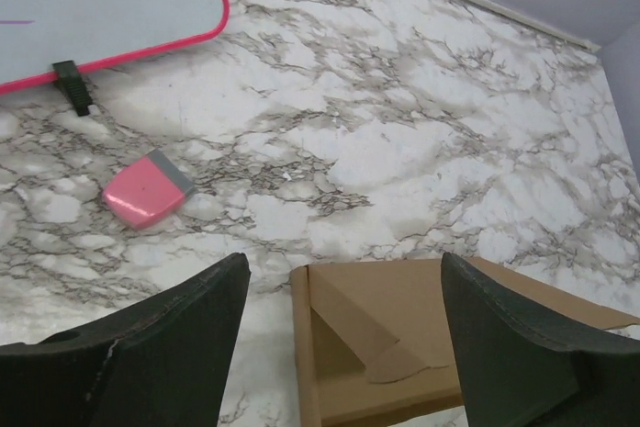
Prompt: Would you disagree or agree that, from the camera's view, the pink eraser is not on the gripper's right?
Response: agree

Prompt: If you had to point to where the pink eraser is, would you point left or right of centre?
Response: left

